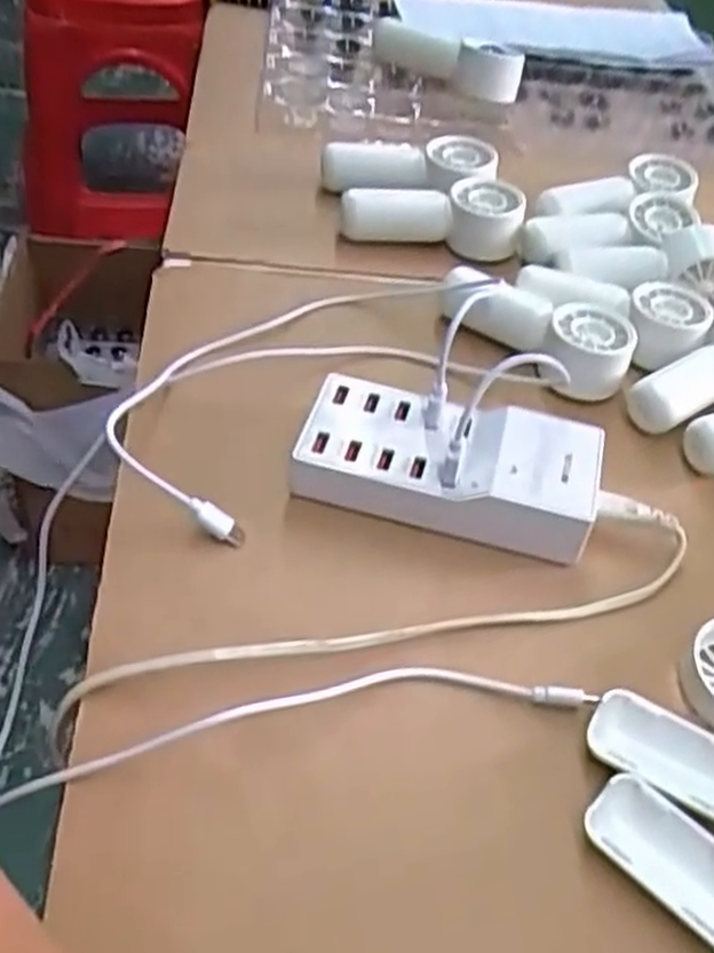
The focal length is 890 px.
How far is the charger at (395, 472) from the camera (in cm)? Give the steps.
Edges: (304, 425), (599, 501)
Actual size ≈ 13.9 cm
Size in pixels = sqrt((599 - 304)^2 + (501 - 425)^2) = 305 px
Depth = focal length * actual size / size in pixels = 890 * 13.9 / 305 = 40.6 cm
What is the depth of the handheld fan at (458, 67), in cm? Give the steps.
Edges: (372, 42), (521, 82)
Actual size ≈ 11.5 cm
Size in pixels = sqrt((521 - 372)^2 + (82 - 42)^2) = 154 px
Depth = focal length * actual size / size in pixels = 890 * 11.5 / 154 = 66.5 cm
